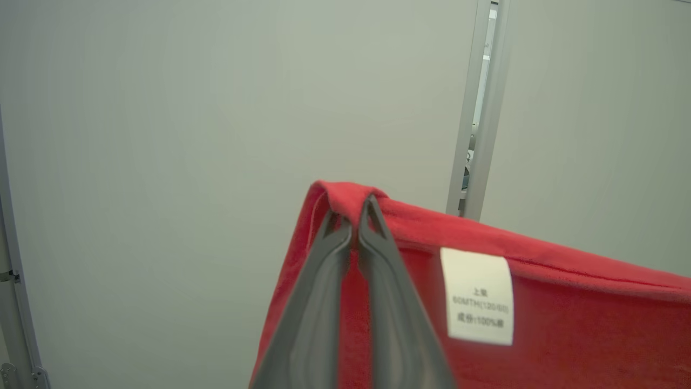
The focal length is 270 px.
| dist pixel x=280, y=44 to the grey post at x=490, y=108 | 48.6 cm |
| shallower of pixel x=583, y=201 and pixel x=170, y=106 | Pixel x=170, y=106 |
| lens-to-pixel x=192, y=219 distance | 58.0 cm |
